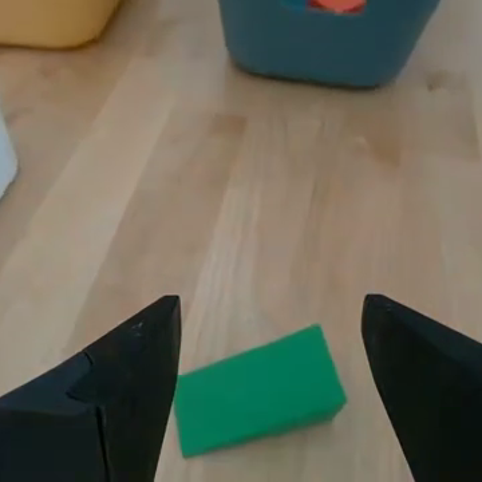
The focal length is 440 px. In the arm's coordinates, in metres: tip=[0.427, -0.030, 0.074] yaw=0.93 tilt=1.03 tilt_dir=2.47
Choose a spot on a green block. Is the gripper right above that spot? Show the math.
Green block: at (265, 392)
Where the gripper would land: (251, 403)
Gap right in the image ≈ 0.006 m
Gap up in the image ≈ 0.003 m
Image right, in the arm's axes = (cos(yaw), sin(yaw)) = (cos(0.93), sin(0.93)) = (0.598, 0.802)
Image up, in the arm's axes = (-sin(yaw), cos(yaw)) = (-0.802, 0.598)
Move = gap right × image right + gap up × image up = 0.006 × (0.598, 0.802) + 0.003 × (-0.802, 0.598) = (0.001, 0.007) m
New position = tip + move = (0.427, -0.030) + (0.001, 0.007) = (0.428, -0.023) m
Distance to move = √(0.001² + 0.007²) = 0.007 m
Lined up (within 0.02 m)? 0.007 < 0.02, so yes
